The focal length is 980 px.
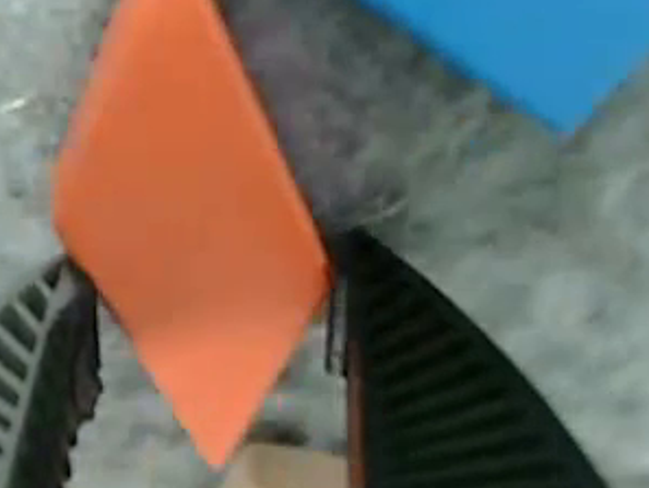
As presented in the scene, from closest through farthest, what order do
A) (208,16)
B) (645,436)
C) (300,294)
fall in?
(208,16) < (300,294) < (645,436)

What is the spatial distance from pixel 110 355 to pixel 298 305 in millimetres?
30

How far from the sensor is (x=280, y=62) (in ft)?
0.34

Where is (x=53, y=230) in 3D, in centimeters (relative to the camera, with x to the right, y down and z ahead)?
(-3.2, -0.1, 11.6)

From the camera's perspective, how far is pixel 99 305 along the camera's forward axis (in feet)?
0.38

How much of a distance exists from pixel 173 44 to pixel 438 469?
46mm

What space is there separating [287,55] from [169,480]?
0.07m

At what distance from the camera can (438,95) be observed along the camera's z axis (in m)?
0.11

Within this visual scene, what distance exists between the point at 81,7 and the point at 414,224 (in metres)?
0.05

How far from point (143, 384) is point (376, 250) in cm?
4.0

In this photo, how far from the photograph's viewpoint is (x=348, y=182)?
4.48 inches

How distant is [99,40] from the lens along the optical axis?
0.10 meters

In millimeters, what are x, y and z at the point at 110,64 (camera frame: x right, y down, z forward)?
(-21, -18, 95)

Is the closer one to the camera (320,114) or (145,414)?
(320,114)

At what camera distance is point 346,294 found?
0.11 meters

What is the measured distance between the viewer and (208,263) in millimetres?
112

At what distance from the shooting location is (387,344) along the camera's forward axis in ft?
0.34

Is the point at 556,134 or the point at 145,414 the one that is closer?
the point at 556,134

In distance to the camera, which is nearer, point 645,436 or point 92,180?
point 92,180

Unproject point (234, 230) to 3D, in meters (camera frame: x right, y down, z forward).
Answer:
(-0.010, -0.001, 0.109)

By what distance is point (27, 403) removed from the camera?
0.10 metres

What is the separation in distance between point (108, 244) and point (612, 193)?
5.8cm

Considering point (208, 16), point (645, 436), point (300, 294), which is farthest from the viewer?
point (645, 436)
